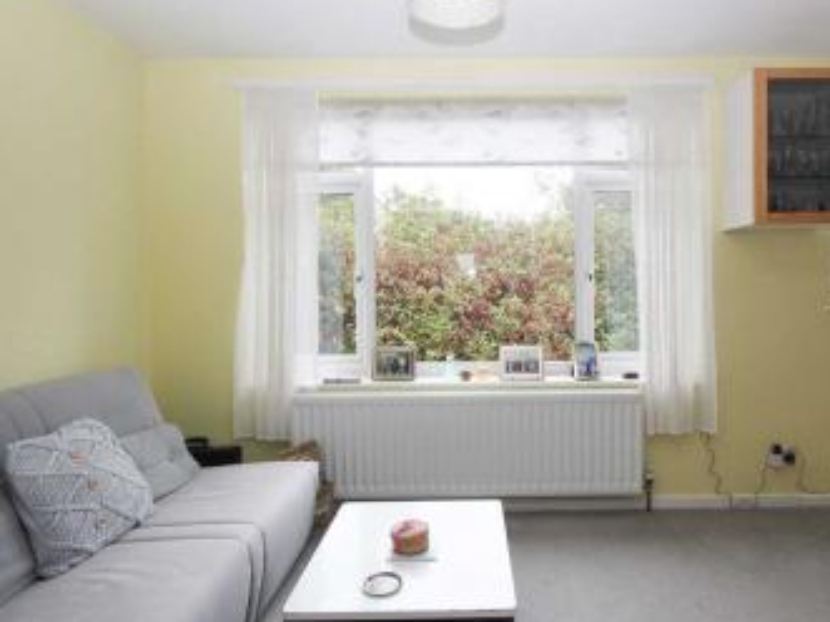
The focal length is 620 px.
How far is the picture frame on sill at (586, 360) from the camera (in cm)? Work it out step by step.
Edges: (586, 340), (587, 380)
Physical size ~ 21.6 cm
Apparent size = sqrt((587 - 586)**2 + (380 - 340)**2) = 40 px
Depth = focal length * physical size / apparent size = 620 * 21.6 / 40 = 334.8 cm
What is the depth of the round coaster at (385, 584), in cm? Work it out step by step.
Edges: (362, 584), (403, 584)
Physical size ~ 11.2 cm
Apparent size = 403 - 362 = 41 px
Depth = focal length * physical size / apparent size = 620 * 11.2 / 41 = 169.4 cm
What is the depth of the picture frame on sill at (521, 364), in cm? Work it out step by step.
Edges: (499, 362), (543, 362)
Physical size ~ 24.2 cm
Apparent size = 543 - 499 = 44 px
Depth = focal length * physical size / apparent size = 620 * 24.2 / 44 = 341.0 cm
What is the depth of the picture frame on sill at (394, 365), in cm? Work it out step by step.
Edges: (373, 363), (416, 363)
Physical size ~ 23.0 cm
Apparent size = 416 - 373 = 43 px
Depth = focal length * physical size / apparent size = 620 * 23.0 / 43 = 331.6 cm
